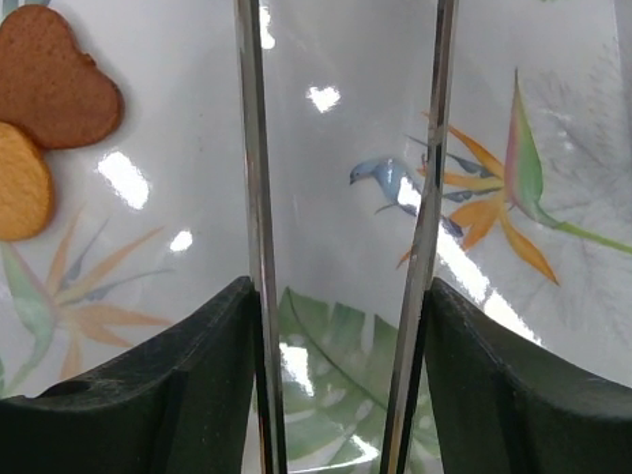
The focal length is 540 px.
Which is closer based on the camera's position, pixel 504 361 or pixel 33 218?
pixel 504 361

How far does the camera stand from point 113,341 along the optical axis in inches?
7.90

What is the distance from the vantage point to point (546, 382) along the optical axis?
0.076 meters

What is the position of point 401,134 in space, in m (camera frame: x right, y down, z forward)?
(0.030, -0.036, 0.187)

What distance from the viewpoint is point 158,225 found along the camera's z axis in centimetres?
19.5

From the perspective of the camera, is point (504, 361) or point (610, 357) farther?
point (610, 357)

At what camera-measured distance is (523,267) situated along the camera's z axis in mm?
189

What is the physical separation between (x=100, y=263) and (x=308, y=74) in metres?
0.101

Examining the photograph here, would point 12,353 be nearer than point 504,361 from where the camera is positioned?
No

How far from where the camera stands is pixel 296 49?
0.613 ft

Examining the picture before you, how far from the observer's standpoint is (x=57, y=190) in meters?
0.197

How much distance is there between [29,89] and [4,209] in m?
0.042

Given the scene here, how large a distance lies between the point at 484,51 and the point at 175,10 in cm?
11.0

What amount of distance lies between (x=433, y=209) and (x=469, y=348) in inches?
3.86

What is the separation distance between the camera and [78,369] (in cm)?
20.3

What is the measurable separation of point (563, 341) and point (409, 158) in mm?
87

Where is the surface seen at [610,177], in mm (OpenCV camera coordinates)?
(105, -21, 184)

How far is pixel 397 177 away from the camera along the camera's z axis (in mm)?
188

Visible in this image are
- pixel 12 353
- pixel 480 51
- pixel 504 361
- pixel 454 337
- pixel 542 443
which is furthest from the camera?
pixel 12 353

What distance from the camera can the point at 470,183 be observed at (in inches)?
7.36

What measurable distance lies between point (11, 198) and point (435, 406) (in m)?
0.156

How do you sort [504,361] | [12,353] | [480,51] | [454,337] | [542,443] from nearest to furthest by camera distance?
1. [542,443]
2. [504,361]
3. [454,337]
4. [480,51]
5. [12,353]

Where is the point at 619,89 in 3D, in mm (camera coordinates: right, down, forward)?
(107, -52, 182)
